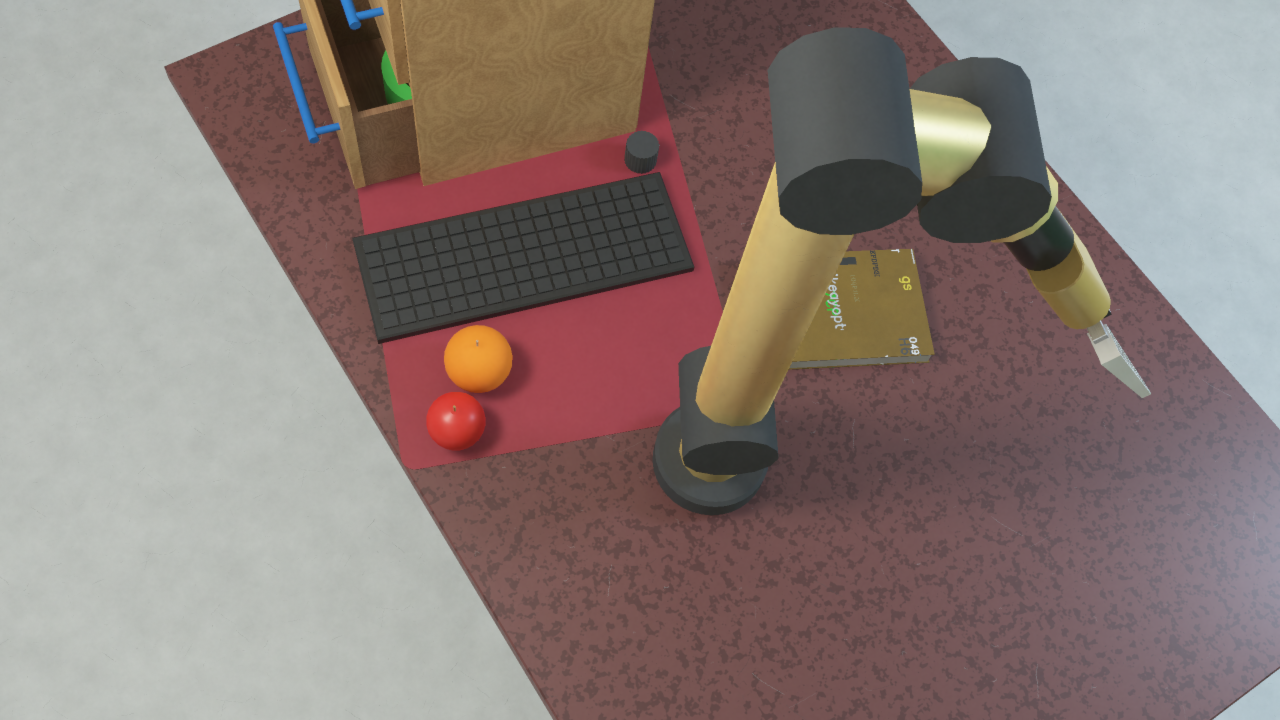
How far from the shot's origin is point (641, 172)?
1.54 m

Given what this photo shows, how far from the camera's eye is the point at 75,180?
244.3 centimetres

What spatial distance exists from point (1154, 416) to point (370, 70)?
3.211ft

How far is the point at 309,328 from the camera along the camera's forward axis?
7.730 ft

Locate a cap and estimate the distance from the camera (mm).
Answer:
(641, 152), 1518 mm

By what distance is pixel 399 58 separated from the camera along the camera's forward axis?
4.324 ft

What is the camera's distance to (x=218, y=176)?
2.47 metres

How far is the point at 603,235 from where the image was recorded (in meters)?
1.49

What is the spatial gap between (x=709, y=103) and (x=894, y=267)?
306 millimetres

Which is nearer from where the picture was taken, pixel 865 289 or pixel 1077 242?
pixel 1077 242

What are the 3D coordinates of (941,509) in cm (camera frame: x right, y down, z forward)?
(31.8, 15.8, 139.8)

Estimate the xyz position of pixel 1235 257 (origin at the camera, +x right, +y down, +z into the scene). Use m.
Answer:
(1.162, -0.200, 2.586)

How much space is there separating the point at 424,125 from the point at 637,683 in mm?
620

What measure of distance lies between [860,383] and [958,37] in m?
1.54

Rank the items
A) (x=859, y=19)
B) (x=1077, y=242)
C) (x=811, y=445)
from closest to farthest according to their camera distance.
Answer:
(x=1077, y=242) < (x=811, y=445) < (x=859, y=19)

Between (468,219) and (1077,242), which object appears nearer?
(1077,242)

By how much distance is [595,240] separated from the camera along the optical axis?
148.1 cm

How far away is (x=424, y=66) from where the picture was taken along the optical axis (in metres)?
1.32
